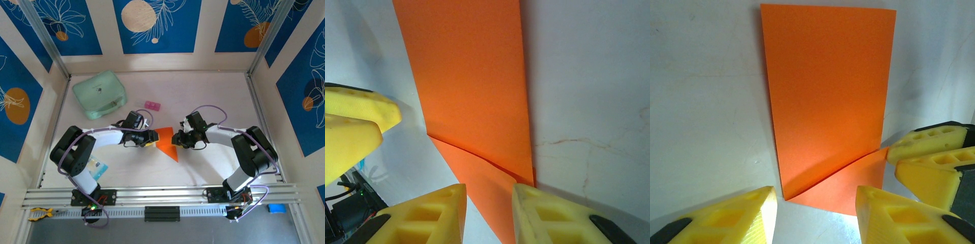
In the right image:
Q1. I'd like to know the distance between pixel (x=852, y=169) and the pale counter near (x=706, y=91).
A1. My estimate is 12.4 cm.

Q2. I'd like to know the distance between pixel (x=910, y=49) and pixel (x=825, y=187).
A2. My estimate is 14.1 cm.

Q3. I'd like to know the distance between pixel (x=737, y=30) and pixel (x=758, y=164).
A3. My estimate is 6.2 cm.

